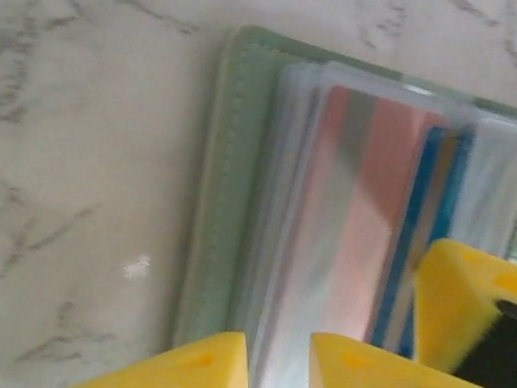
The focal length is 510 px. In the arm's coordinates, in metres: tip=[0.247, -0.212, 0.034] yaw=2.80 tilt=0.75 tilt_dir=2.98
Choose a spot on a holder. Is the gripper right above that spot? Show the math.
Holder: pixel (208, 190)
Spot straight below the gripper: (198, 299)
Error right in the picture ≈ 0.004 m
Error up in the picture ≈ 0.026 m
Picture right, in the arm's axes = (cos(yaw), sin(yaw)) = (cos(2.80), sin(2.80)) = (-0.942, 0.335)
Picture up, in the arm's axes = (-sin(yaw), cos(yaw)) = (-0.335, -0.942)
Move = error right × picture right + error up × picture up = 0.004 × (-0.942, 0.335) + 0.026 × (-0.335, -0.942) = (-0.012, -0.023) m
Goal = tip + move = (0.247, -0.212) + (-0.012, -0.023) = (0.235, -0.235) m
Length of the move = √((-0.012)² + (-0.023)²) = 0.026 m
Lined up (within 0.02 m)? 0.026 ≥ 0.02, so no
